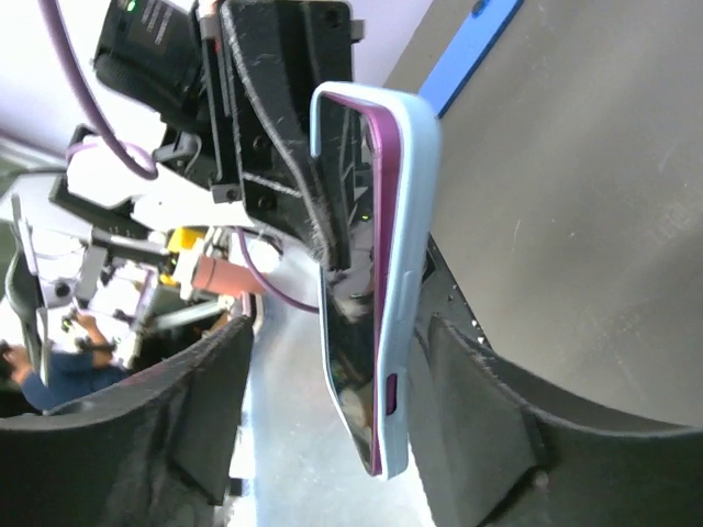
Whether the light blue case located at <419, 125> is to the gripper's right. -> yes
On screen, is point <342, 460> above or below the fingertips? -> below
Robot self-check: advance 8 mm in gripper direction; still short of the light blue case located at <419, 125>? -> yes
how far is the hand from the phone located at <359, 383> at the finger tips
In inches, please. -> 1.5 in
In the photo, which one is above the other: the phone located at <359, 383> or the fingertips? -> the fingertips
